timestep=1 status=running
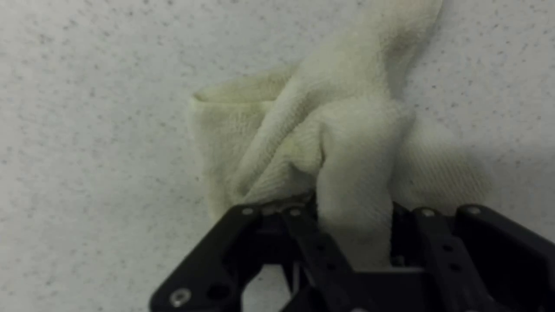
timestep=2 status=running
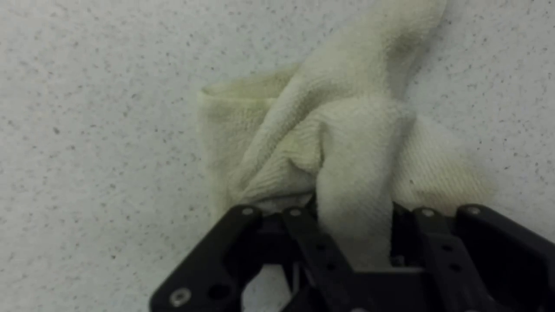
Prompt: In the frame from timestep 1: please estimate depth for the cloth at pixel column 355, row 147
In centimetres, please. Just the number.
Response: 12.4

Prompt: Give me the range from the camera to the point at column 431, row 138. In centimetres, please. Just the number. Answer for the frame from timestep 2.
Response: 14.2

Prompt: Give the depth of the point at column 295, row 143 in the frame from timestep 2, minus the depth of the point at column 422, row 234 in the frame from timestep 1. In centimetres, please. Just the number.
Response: 3.4

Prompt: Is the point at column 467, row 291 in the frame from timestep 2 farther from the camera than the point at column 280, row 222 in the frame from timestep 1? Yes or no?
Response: No.

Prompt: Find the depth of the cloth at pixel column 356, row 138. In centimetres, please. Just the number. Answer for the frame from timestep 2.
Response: 12.8

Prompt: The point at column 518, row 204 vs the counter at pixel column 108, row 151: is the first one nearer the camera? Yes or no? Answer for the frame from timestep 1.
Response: No.

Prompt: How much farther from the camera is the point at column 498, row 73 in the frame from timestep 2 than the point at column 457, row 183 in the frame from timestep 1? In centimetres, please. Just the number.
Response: 2.4

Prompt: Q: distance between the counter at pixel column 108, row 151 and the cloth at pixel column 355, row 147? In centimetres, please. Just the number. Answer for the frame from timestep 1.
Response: 11.2

